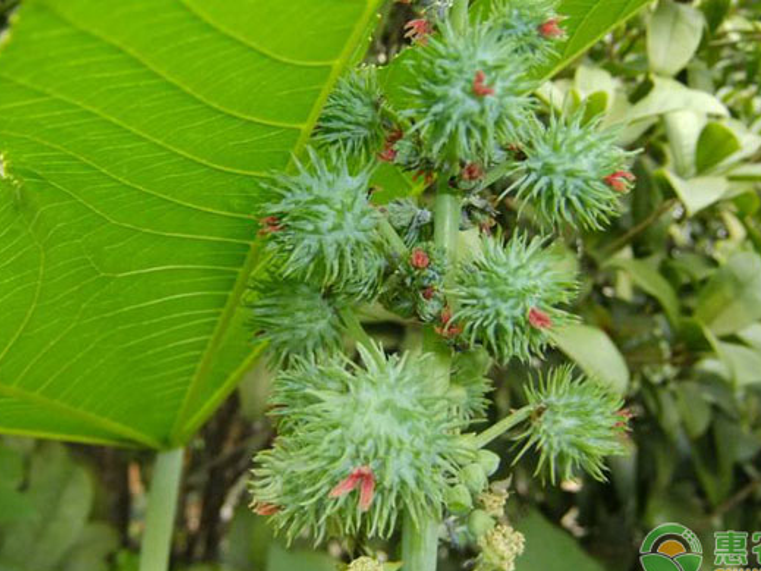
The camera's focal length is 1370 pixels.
[request] How wide does the spiny seed pod at <359, 449> measure?
[reply] 1.3 inches
[request] At what distance from the camera does the spiny seed pod at <359, 449> appear?
[reply] 8.1 inches
